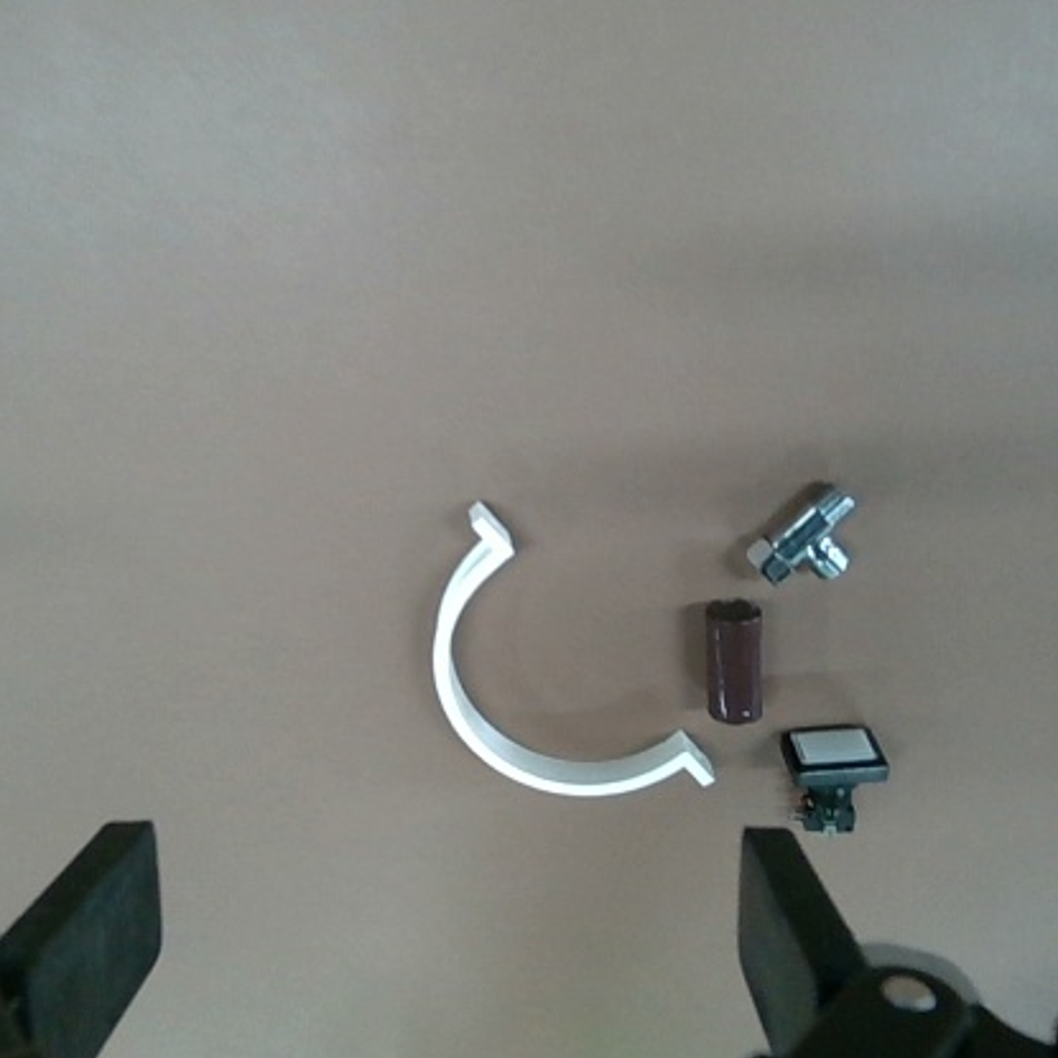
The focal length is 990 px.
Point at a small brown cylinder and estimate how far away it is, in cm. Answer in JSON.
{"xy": [732, 618], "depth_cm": 50.8}
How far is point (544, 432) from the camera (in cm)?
50.4
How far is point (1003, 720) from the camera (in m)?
0.553
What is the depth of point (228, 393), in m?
0.499
